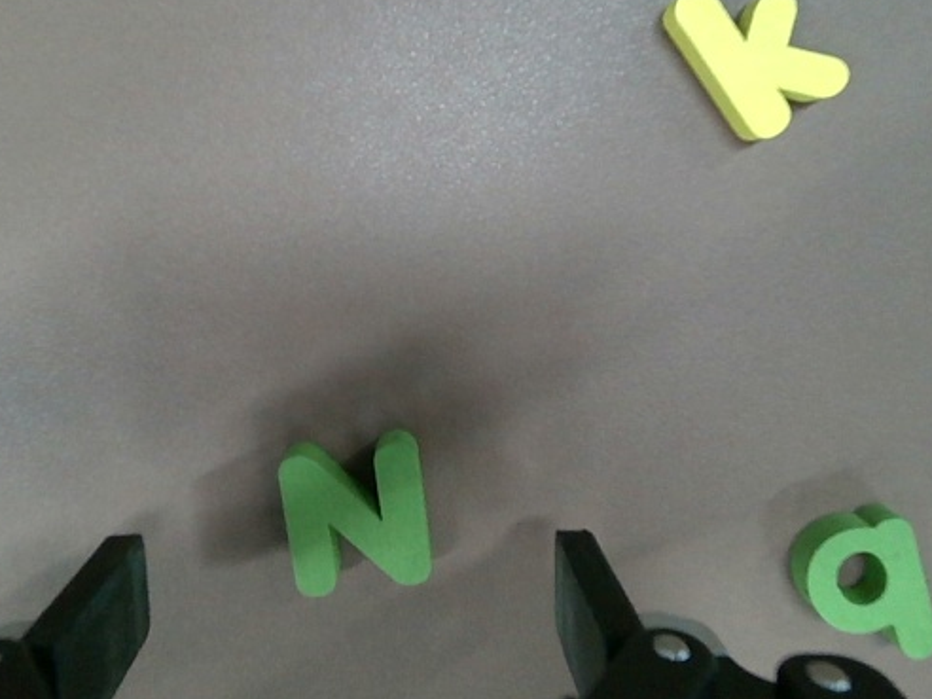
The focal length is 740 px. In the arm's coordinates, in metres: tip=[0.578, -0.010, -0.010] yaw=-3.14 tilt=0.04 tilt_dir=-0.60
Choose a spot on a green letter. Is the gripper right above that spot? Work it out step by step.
Green letter: pixel (326, 506)
Spot straight below the gripper: (351, 548)
Offset right in the image ≈ -0.004 m
Offset up in the image ≈ 0.014 m
Image right, in the arm's axes = (cos(yaw), sin(yaw)) = (cos(-3.14), sin(-3.14)) = (-1.000, -0.002)
Image up, in the arm's axes = (-sin(yaw), cos(yaw)) = (0.002, -1.000)
Move = offset right × image right + offset up × image up = -0.004 × (-1.000, -0.002) + 0.014 × (0.002, -1.000) = (0.004, -0.014) m
New position = tip + move = (0.578, -0.010) + (0.004, -0.014) = (0.582, -0.024) m
Distance to move = √(0.004² + (-0.014)²) = 0.015 m
Lined up (within 0.02 m)? 0.015 < 0.02, so yes
